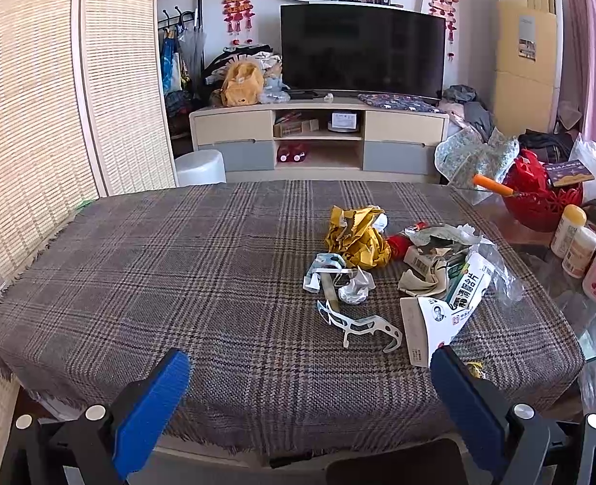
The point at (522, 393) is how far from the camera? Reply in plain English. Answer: The range from the camera to the point at (522, 393) is 23.5 centimeters.
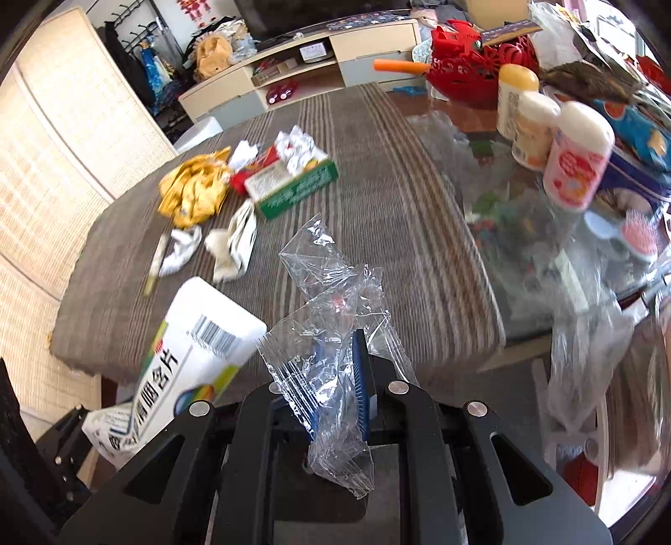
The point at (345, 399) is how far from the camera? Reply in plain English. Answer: The range from the camera to the point at (345, 399) is 8.7 centimeters.
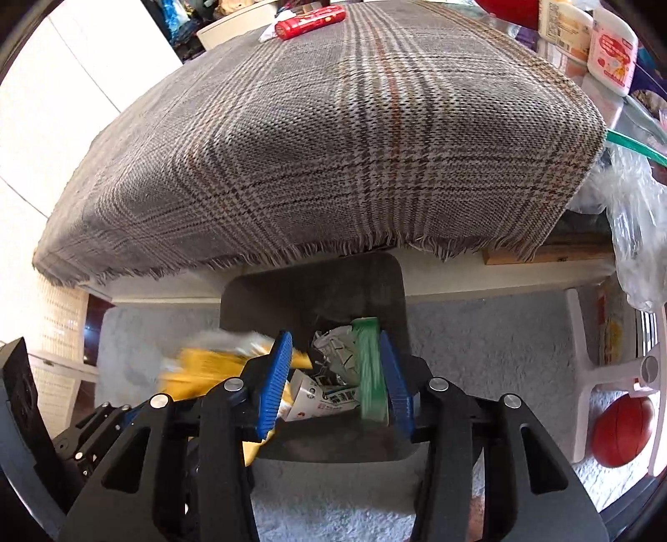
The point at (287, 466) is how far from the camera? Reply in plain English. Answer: The range from the camera to the point at (287, 466) is 37.6 centimeters.
